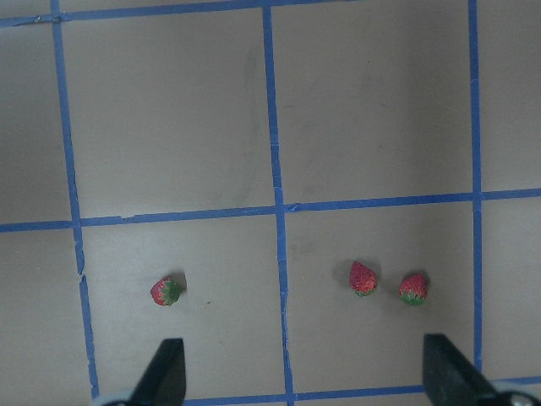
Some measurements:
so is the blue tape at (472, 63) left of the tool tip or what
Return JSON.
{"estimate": false}
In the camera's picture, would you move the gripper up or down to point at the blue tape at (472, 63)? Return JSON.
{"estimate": "up"}
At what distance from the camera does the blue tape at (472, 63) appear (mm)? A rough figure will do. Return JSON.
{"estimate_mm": 453}
